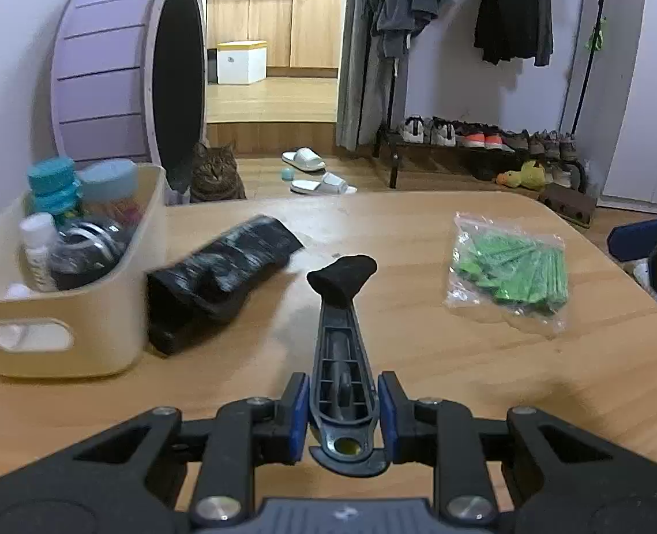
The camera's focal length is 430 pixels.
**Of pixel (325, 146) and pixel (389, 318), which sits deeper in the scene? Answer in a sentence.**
Of pixel (325, 146) and pixel (389, 318), the more distant from the viewpoint is pixel (325, 146).

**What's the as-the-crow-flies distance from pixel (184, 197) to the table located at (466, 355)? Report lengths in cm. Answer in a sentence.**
In the real scene, pixel (184, 197) and the table located at (466, 355) are separated by 112.8 cm, point to point.

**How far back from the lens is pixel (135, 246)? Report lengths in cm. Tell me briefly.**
The camera is separated from pixel (135, 246) by 24.2 cm.

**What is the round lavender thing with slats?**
It looks like a large exercise wheel for a cat.

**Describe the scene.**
A gripper holds a black tool-like object over a light wooden table, with a cream bin, a crumpled black plastic bag and a clear packet of green items on it. Behind the table, a tabby cat sits near a big wheel. Further back are white slippers on the floor, a rack of shoes and some hanging clothes.

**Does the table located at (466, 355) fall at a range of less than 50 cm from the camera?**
yep

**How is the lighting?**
The room is evenly and fairly brightly lit, with soft shadows on the table.

